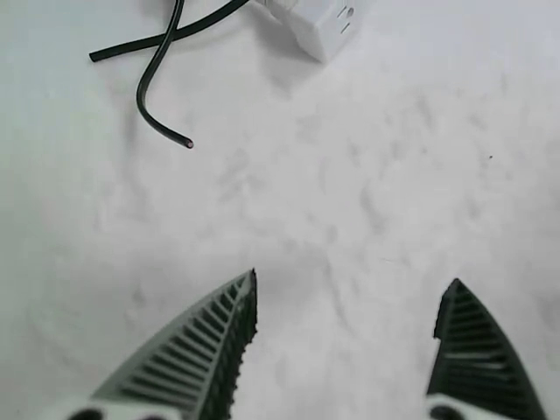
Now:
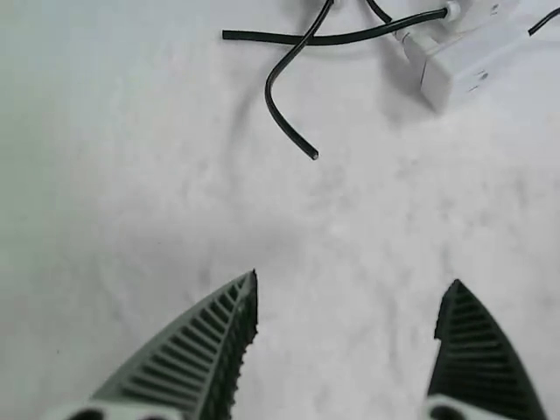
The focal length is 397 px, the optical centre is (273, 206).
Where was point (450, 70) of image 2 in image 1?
[309, 19]
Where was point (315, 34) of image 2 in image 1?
[178, 27]
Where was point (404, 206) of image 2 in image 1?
[314, 166]
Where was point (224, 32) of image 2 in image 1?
[91, 55]
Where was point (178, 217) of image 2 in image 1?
[96, 247]
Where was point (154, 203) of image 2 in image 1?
[70, 242]
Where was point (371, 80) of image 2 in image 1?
[249, 52]
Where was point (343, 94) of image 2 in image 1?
[225, 76]
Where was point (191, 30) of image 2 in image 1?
[59, 63]
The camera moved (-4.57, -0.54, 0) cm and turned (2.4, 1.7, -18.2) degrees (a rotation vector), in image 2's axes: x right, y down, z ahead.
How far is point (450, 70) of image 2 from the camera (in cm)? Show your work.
In image 1: (309, 19)
Lens distortion: small
With the camera's turn undone = (309, 19) rotated by (-2.4, -1.7, 18.2) degrees = (350, 58)
Shift in x = 350 − 450 = -100 px
Pixels from centre = 350 − 273 = 77 px
Depth = (focal length × move right − pixels from centre × move ahead) / shift = (397 × (-4.57) − 77 × 0) / (-100) = (-1814.29 − 0) / (-100) = -1814.29 / (-100) = 18.1 cm
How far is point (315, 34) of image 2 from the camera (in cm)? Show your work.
In image 1: (178, 27)
Lens distortion: small
With the camera's turn undone = (178, 27) rotated by (-2.4, -1.7, 18.2) degrees = (225, 23)
Shift in x = 225 − 315 = -90 px
Pixels from centre = 225 − 273 = -48 px
Depth = (focal length × move right − pixels from centre × move ahead) / shift = (397 × (-4.57) − (-48) × 0) / (-90) = (-1814.29 − 0) / (-90) = -1814.29 / (-90) = 20.2 cm
